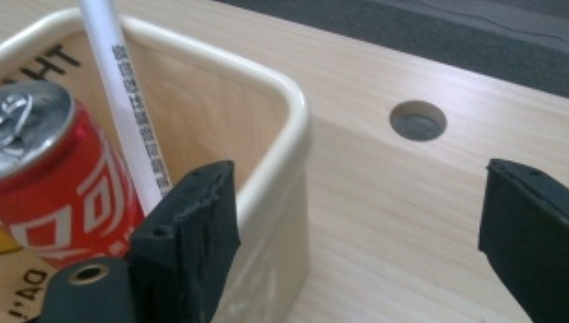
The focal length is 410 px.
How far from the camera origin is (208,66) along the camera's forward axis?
19.7cm

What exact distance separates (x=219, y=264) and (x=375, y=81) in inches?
13.00

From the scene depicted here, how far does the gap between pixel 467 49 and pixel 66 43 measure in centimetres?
141.9

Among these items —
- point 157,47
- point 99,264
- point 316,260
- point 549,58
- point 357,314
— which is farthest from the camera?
point 549,58

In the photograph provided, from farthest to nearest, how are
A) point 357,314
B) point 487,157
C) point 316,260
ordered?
point 487,157
point 316,260
point 357,314

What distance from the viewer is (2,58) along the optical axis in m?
0.204

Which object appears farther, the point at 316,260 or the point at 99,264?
the point at 316,260

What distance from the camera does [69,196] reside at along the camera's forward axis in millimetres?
169

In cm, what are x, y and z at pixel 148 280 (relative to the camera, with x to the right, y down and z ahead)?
(-2.2, 1.9, 6.8)

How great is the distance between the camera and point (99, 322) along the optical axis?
0.054 m

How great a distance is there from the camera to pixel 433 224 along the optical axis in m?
0.285

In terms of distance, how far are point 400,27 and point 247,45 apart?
121.0 cm

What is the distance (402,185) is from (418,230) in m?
0.040

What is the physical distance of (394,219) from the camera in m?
0.292

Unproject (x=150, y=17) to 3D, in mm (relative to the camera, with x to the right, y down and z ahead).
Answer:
(-155, -168, 486)

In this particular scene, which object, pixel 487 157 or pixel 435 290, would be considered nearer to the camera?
pixel 435 290

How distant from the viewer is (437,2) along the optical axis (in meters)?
1.556

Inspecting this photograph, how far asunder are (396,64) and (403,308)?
0.790ft

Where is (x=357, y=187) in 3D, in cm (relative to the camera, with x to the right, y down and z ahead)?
(5.7, 2.0, 31.3)

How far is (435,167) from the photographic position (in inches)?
12.43

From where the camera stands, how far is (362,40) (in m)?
1.456

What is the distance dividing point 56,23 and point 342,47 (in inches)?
10.80

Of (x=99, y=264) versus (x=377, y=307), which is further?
(x=377, y=307)
